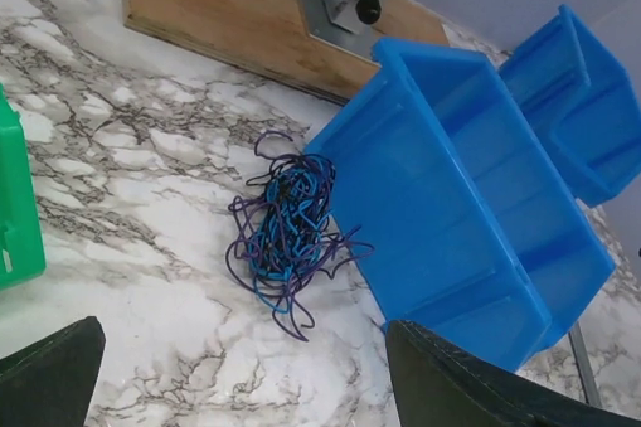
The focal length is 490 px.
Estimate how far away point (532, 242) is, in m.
0.41
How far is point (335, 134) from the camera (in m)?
0.36
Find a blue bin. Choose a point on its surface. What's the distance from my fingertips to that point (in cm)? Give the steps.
Where the fingertips would meet: pixel (246, 334), depth ≈ 14.9 cm
Blue bin: pixel (571, 88), depth ≈ 58.0 cm
Forward = object depth − fingertip depth = 58.0 − 14.9 = 43.1 cm
Right of the fingertips ≈ 36.7 cm
Down from the fingertips ≈ -23.6 cm
Distance = √(forward² + right² + down²) = √(43.1² + 36.7² + (-23.6)²) = 61.3 cm
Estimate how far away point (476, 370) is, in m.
0.10
